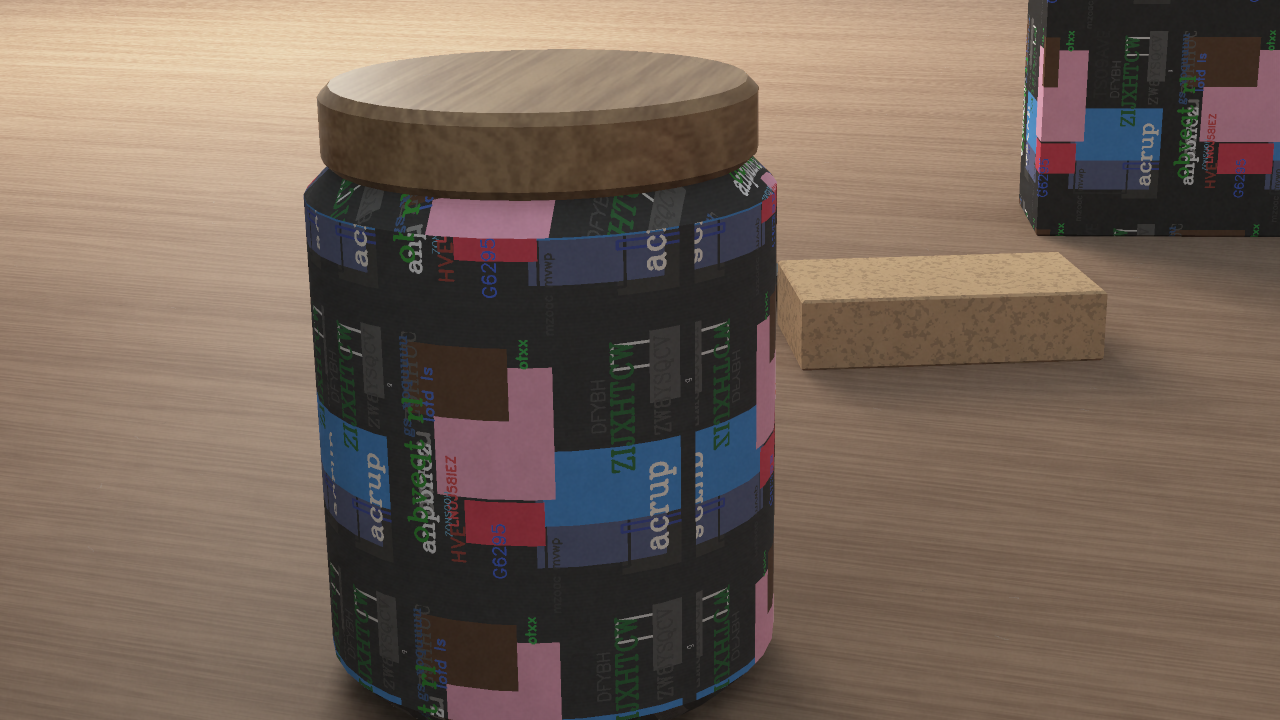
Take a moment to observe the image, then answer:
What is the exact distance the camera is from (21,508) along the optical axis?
46.2 centimetres

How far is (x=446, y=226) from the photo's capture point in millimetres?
316

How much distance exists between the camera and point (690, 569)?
0.34 m

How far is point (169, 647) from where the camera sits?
1.268 ft

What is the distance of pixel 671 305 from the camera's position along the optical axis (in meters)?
0.32

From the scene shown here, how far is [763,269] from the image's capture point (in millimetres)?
342

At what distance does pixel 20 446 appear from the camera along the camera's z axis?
505mm

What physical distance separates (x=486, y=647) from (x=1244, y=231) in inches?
18.37

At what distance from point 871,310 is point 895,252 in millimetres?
147

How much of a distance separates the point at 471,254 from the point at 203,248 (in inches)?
16.84

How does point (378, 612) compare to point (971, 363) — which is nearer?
point (378, 612)

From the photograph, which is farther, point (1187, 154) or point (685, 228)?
point (1187, 154)

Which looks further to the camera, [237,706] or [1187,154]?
[1187,154]

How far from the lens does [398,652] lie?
13.58 inches

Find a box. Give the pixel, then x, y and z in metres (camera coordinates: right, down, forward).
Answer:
[939, 311], at (0.089, -0.014, 0.558)

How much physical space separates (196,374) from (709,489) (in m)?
0.27

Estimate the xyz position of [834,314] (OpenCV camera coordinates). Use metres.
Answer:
(0.057, -0.013, 0.556)

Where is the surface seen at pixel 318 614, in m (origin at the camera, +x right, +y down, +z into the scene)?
(-0.068, 0.054, 0.401)
